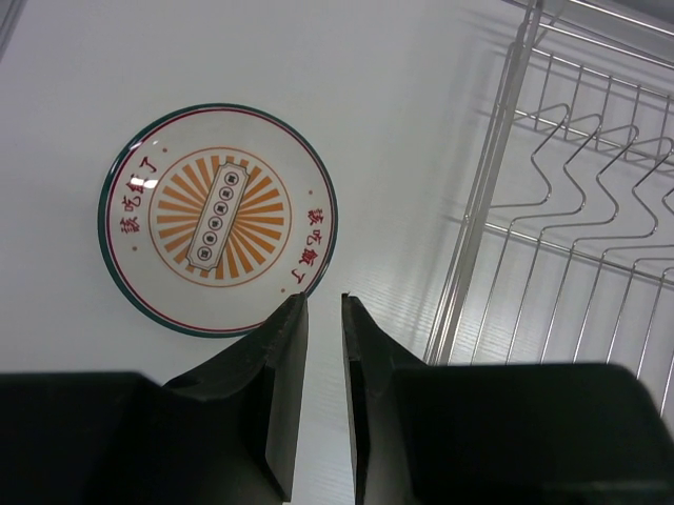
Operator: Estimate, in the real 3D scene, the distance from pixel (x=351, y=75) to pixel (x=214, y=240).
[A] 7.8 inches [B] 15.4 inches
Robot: A
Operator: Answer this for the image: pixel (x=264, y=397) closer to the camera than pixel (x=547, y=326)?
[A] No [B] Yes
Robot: B
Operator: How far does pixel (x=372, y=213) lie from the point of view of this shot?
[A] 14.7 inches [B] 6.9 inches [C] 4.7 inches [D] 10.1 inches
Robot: A
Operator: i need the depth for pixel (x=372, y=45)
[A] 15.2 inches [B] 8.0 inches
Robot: A
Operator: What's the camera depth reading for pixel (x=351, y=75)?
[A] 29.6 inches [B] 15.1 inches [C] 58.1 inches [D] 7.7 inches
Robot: B
